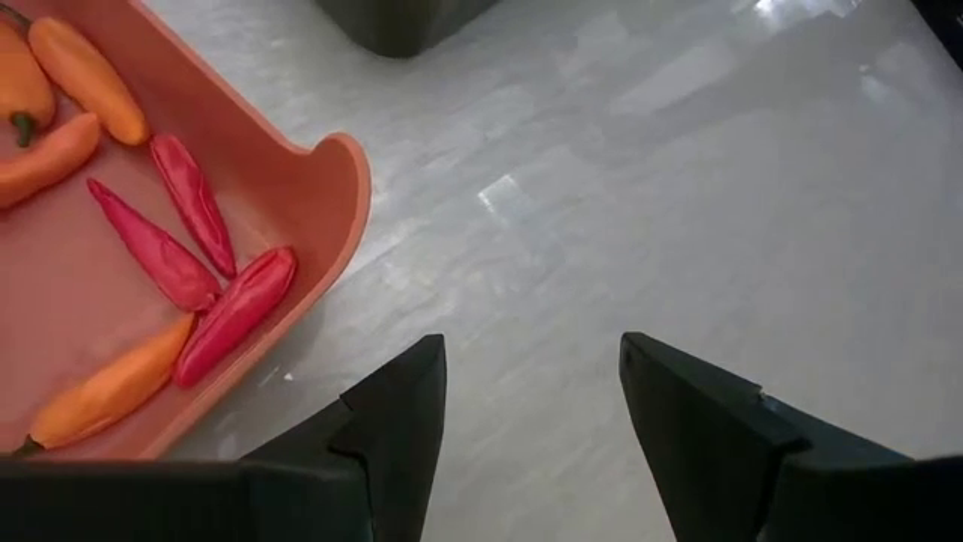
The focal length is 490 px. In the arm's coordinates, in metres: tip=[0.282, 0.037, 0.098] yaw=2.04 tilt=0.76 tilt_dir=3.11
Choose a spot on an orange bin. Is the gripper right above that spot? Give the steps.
Orange bin: pixel (85, 306)
Where the gripper would land: (407, 390)
Error right in the image ~ -0.112 m
Error up in the image ~ 0.024 m
Image right, in the arm's axes = (cos(yaw), sin(yaw)) = (cos(2.04), sin(2.04)) = (-0.452, 0.892)
Image up, in the arm's axes = (-sin(yaw), cos(yaw)) = (-0.892, -0.452)
Move = error right * image right + error up * image up = -0.112 * (-0.452, 0.892) + 0.024 * (-0.892, -0.452) = (0.029, -0.111) m
New position = tip + move = (0.282, 0.037) + (0.029, -0.111) = (0.311, -0.074) m
Length of the move = sqrt(0.029**2 + (-0.111)**2) = 0.115 m
Lined up (within 0.02 m)? 0.115 >= 0.02, so no
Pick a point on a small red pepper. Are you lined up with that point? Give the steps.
Small red pepper: pixel (256, 292)
Where the gripper would land: (407, 390)
Error right in the image ~ -0.061 m
Error up in the image ~ 0.031 m
Image right, in the arm's axes = (cos(yaw), sin(yaw)) = (cos(2.04), sin(2.04)) = (-0.452, 0.892)
Image up, in the arm's axes = (-sin(yaw), cos(yaw)) = (-0.892, -0.452)
Move = error right * image right + error up * image up = -0.061 * (-0.452, 0.892) + 0.031 * (-0.892, -0.452) = (0.000, -0.068) m
New position = tip + move = (0.282, 0.037) + (0.000, -0.068) = (0.282, -0.031) m
Length of the move = sqrt(0.000**2 + (-0.068)**2) = 0.068 m
Lined up (within 0.02 m)? 0.068 >= 0.02, so no
